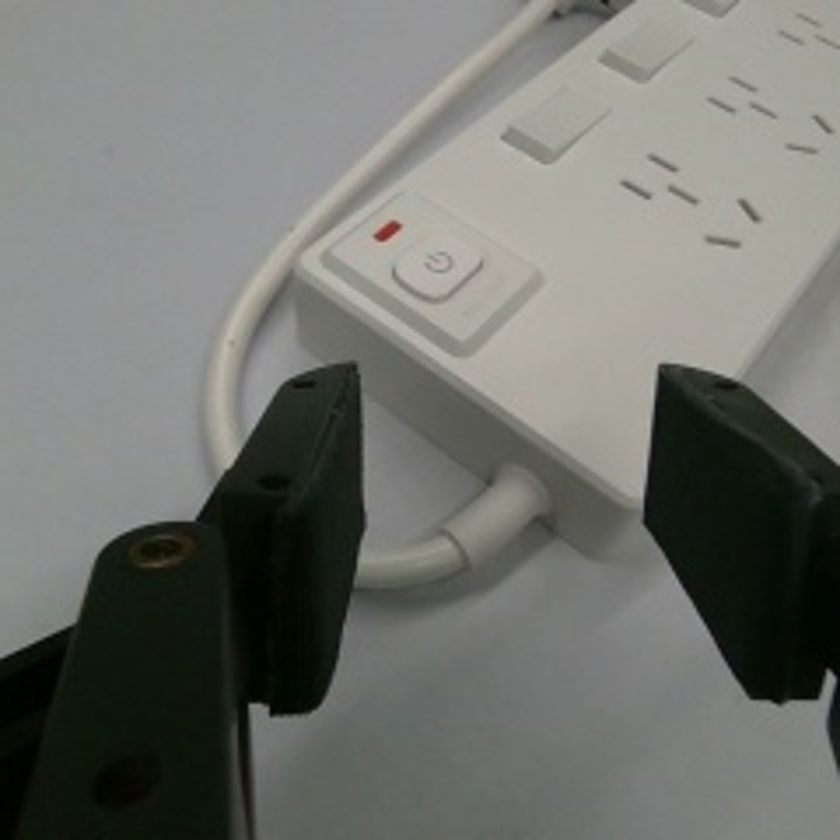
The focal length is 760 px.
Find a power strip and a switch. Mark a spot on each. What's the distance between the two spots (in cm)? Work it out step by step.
Power strip: at (603, 236), depth ≈ 16.6 cm
Switch: at (439, 260), depth ≈ 15.5 cm
Difference across the image ≈ 3.6 cm
Depth difference = 16.6 - 15.5 = 1.1 cm
Total distance = √(difference across the image² + depth difference²) = √(3.6² + 1.1²) = 3.8 cm
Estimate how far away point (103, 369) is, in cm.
16.6
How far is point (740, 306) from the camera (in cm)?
16.0
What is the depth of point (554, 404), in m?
0.142
